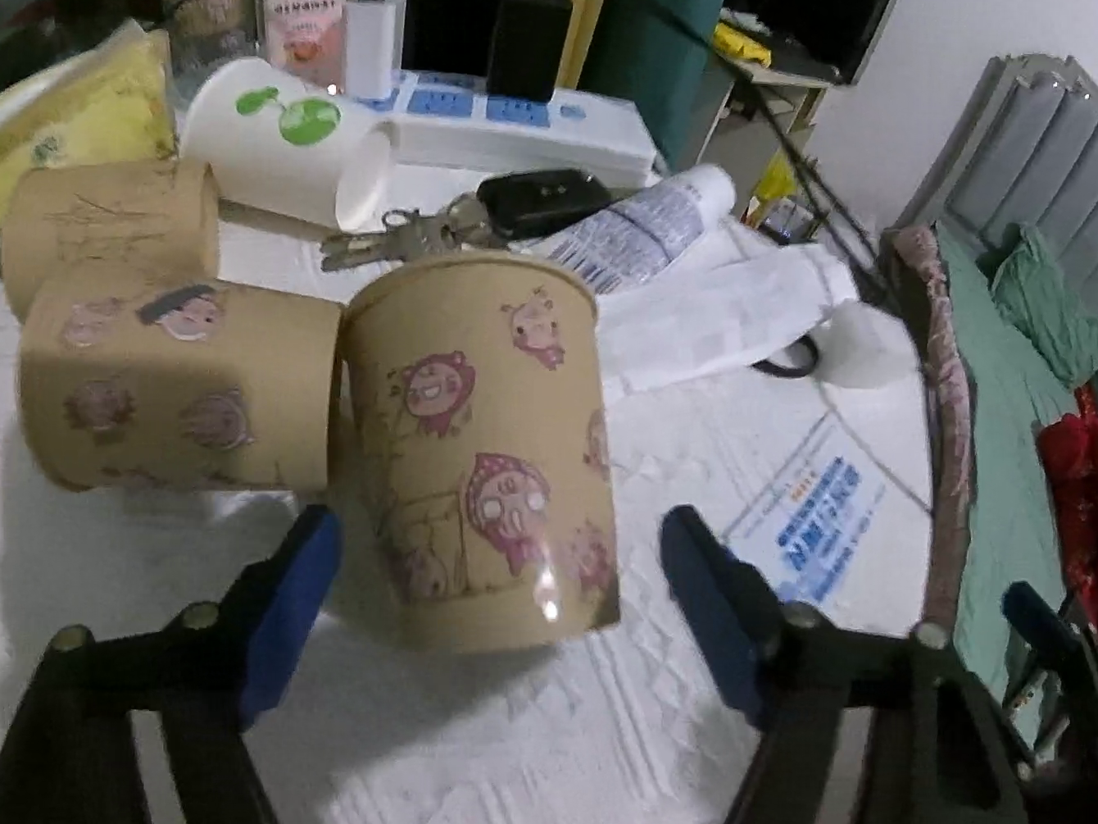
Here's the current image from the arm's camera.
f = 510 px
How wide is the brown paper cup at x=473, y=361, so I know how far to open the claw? Looks like 5.5 cm.
